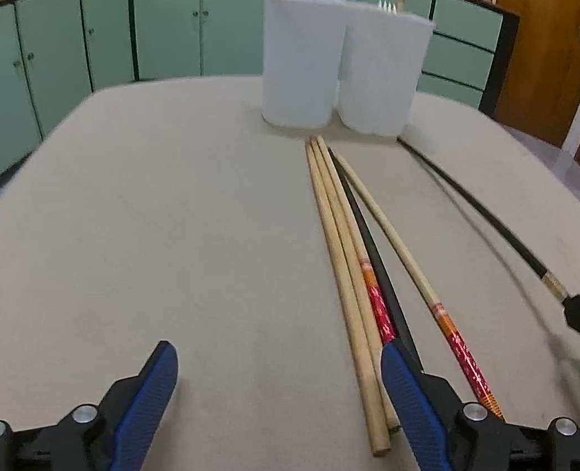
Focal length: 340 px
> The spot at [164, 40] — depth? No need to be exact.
about 167 cm
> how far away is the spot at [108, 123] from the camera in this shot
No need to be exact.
about 30 cm
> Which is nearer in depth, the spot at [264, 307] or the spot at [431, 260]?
the spot at [264, 307]
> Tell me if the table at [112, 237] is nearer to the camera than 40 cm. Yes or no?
yes
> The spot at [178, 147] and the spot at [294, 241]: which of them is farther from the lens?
the spot at [178, 147]
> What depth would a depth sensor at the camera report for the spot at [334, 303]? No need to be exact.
about 16 cm
